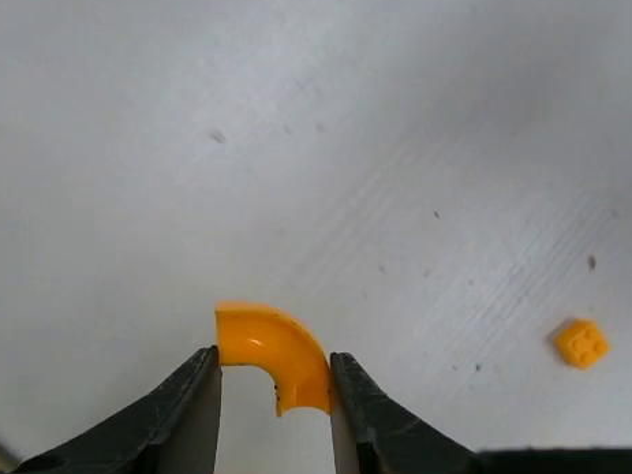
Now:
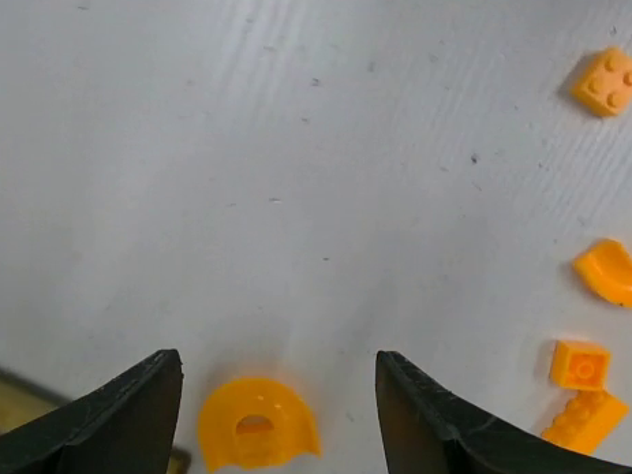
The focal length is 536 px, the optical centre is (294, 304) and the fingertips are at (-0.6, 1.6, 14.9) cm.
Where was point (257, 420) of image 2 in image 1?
out of view
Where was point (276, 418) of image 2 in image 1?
out of view
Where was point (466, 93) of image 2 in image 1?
[485, 315]
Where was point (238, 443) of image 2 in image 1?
out of view
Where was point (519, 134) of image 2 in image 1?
[513, 357]
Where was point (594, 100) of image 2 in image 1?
[571, 353]
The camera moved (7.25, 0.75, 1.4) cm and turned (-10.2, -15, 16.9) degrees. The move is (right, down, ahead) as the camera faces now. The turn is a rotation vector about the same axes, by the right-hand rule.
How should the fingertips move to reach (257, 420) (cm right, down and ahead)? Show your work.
In image 1: out of view, so can't triangulate
Estimated depth ≈ 21.9 cm
Right of the camera = (x − centre x) × depth ÷ focal length = (257 − 294) × 21.9 ÷ 536 = -1.5 cm
Down from the camera = (y − centre y) × depth ÷ focal length = (420 − 304) × 21.9 ÷ 536 = 4.7 cm
Offset = (right, down, depth) − fingertips = (-1.5, 4.7, 21.9) − (-0.6, 1.6, 14.9) = (-0.9, 3.1, 7.0) cm
Between the fingers? no
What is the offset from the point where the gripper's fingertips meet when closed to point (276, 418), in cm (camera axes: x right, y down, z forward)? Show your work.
In image 1: out of view, so can't triangulate
Estimated depth ≈ 21.2 cm
Right of the camera = (x − centre x) × depth ÷ focal length = (276 − 294) × 21.2 ÷ 536 = -0.7 cm
Down from the camera = (y − centre y) × depth ÷ focal length = (418 − 304) × 21.2 ÷ 536 = 4.5 cm
Offset = (right, down, depth) − fingertips = (-0.7, 4.5, 21.2) − (-0.6, 1.6, 14.9) = (-0.1, 2.9, 6.3) cm
Between the fingers? no
